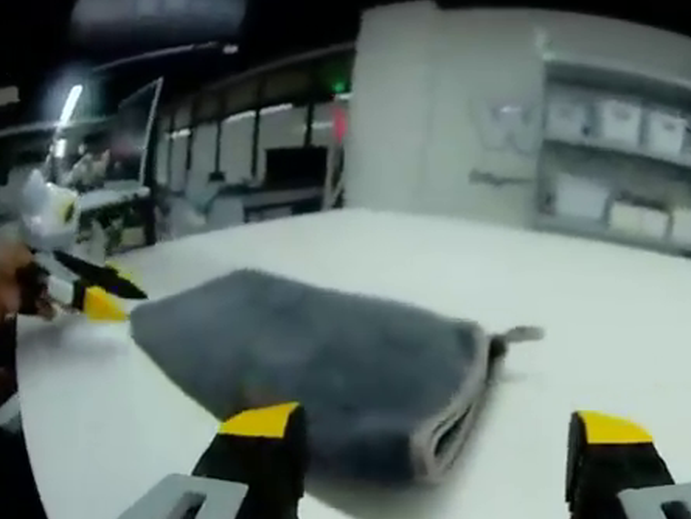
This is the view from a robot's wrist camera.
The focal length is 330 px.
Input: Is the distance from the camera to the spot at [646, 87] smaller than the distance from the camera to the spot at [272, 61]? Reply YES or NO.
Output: YES
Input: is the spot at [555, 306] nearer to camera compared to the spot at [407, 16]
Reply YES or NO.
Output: YES
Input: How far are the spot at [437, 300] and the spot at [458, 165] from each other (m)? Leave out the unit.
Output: 2.48
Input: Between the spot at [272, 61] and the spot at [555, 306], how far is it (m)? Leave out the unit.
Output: 4.71
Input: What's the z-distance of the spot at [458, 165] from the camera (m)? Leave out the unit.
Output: 2.58
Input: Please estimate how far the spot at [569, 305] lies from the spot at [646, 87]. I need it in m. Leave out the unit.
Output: 2.37
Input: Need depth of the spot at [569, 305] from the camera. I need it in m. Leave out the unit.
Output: 0.36
